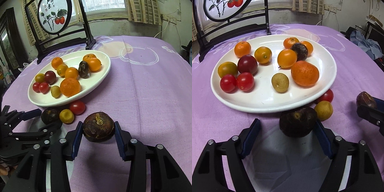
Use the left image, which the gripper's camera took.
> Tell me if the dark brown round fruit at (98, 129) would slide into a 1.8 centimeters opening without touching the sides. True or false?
False
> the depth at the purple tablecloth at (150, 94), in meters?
About 0.168 meters
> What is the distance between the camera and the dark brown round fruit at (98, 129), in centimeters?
About 10.4 centimeters
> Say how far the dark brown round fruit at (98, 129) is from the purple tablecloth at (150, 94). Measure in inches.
About 5.2 inches
